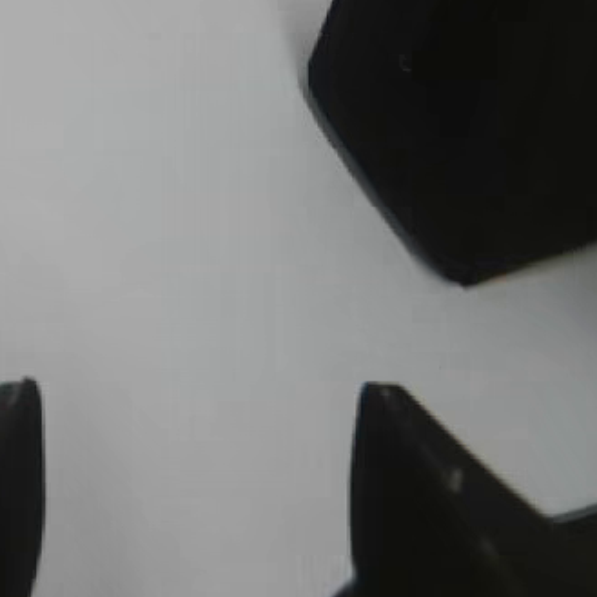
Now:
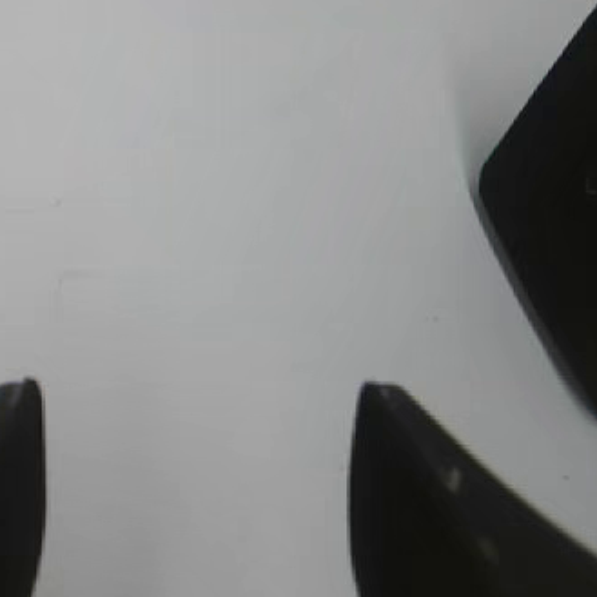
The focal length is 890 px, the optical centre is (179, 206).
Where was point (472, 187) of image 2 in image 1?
[302, 82]
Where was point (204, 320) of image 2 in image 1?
[62, 263]
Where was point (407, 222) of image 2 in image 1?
[246, 129]
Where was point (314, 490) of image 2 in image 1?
[194, 404]
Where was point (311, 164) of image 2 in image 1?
[145, 89]
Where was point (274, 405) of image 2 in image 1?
[144, 332]
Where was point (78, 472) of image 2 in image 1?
out of view
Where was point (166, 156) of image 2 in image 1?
out of view
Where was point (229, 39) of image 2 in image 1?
out of view
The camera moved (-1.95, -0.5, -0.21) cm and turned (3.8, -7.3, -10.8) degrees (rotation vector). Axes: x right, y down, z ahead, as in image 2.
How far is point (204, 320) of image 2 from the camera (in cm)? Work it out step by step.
Match in image 1: (62, 263)
Lens distortion: small
Without the rotation = (62, 263) rotated by (-3.8, 7.3, 10.8) degrees = (161, 309)
Parallax in x = 161 − 204 = -43 px
Pixels from centre = 161 − 179 = -18 px
Depth = (focal length × move right − pixels from centre × move ahead) ÷ parallax = (890 × (-1.95) − (-18) × (-0.21)) ÷ (-43) = (-1735.5 − 3.78) ÷ (-43) = -1739.28 ÷ (-43) = 40.4 cm
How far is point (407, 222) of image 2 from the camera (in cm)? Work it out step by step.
Match in image 1: (246, 129)
Lens distortion: small
Without the rotation = (246, 129) rotated by (-3.8, 7.3, 10.8) degrees = (369, 212)
Parallax in x = 369 − 407 = -38 px
Pixels from centre = 369 − 179 = 190 px
Depth = (focal length × move right − pixels from centre × move ahead) ÷ parallax = (890 × (-1.95) − 190 × (-0.21)) ÷ (-38) = (-1735.5 − (-39.9)) ÷ (-38) = -1695.6 ÷ (-38) = 44.6 cm
